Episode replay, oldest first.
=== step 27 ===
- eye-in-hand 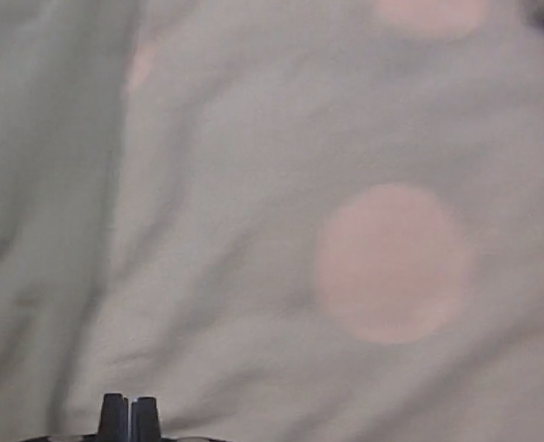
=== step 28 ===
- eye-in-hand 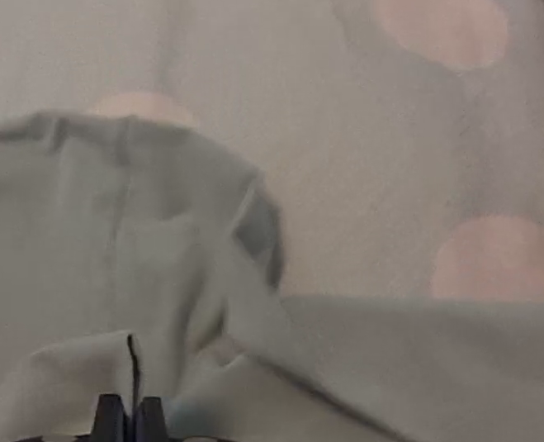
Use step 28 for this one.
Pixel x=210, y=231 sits 25 centimetres from the camera.
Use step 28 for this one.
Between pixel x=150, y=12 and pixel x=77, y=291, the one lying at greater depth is pixel x=150, y=12.
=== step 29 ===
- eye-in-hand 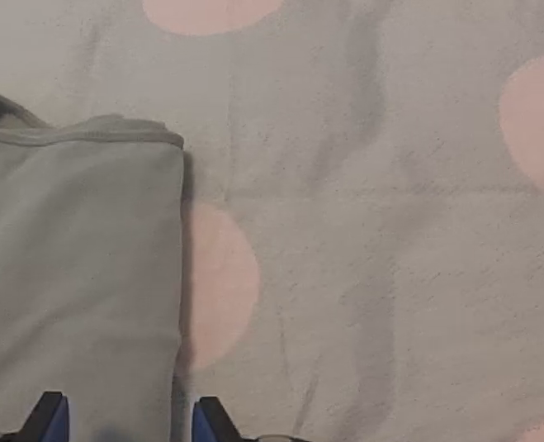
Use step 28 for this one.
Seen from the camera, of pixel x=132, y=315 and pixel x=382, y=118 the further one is pixel x=382, y=118.
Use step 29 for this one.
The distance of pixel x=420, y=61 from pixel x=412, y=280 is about 10 centimetres.
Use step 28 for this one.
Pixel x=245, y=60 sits 31 centimetres from the camera.
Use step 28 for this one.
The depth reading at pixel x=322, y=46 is 31 centimetres.
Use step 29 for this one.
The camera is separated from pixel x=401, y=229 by 24 centimetres.
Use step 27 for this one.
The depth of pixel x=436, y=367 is 26 centimetres.
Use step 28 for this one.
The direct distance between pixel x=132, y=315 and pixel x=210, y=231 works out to 5 centimetres.
